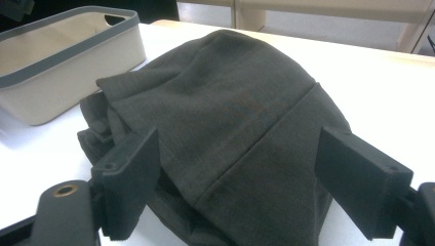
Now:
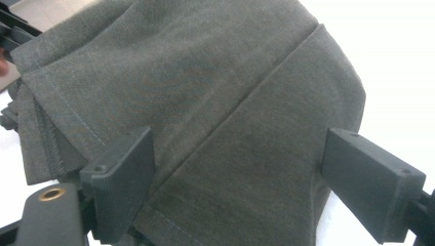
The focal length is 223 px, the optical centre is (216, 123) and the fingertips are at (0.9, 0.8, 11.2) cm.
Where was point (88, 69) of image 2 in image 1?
[160, 104]
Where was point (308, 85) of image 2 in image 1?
[310, 124]
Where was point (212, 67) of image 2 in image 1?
[247, 107]
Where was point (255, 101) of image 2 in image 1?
[277, 132]
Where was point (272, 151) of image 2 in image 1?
[289, 164]
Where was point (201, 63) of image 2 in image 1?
[239, 104]
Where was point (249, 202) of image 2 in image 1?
[274, 197]
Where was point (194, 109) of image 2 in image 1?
[235, 132]
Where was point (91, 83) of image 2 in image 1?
[163, 113]
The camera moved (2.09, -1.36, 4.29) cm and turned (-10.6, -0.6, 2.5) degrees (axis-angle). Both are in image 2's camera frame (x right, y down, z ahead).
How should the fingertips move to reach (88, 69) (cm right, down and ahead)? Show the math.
Same point in image 1: (160, 104)
Lens distortion: small
Corrected for the turn = (160, 104) rotated by (10.6, 0.6, -2.5) degrees = (159, 64)
Shift in x = 159 - 88 = 71 px
Pixels from centre = 159 - 216 = -57 px
Depth = (focal length * move right - pixels from centre * move ahead) / shift = (223 * 2.09 - (-57) * 4.29) / 71 = (466.07 - (-244.53)) / 71 = 710.6 / 71 = 10.0 cm
Right of the camera = (x - centre x) * depth / focal length = (88 - 216) * 10.0 / 223 = -5.7 cm
Down from the camera = (y - centre y) * depth / focal length = (69 - 123) * 10.0 / 223 = -2.4 cm
From the fingertips = (right, down, depth) - fingertips = (-5.7, -2.4, 10.0) - (0.9, 0.8, 11.2) = (-6.6, -3.2, -1.2) cm
Is that point where the fingertips would close? no
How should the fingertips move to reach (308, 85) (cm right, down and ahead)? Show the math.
Same point in image 1: (310, 124)
Lens distortion: small
Corrected for the turn = (310, 124) rotated by (10.6, 0.6, -2.5) degrees = (314, 78)
Shift in y = 78 - 85 = -7 px, too small to triangulate
Estimated depth ≈ 12.0 cm
Right of the camera = (x - centre x) * depth / focal length = (308 - 216) * 12.0 / 223 = 5.0 cm
Down from the camera = (y - centre y) * depth / focal length = (85 - 123) * 12.0 / 223 = -2.0 cm
From the fingertips = (right, down, depth) - fingertips = (5.0, -2.0, 12.0) - (0.9, 0.8, 11.2) = (4.1, -2.8, 0.8) cm
Is that point where the fingertips would close? no
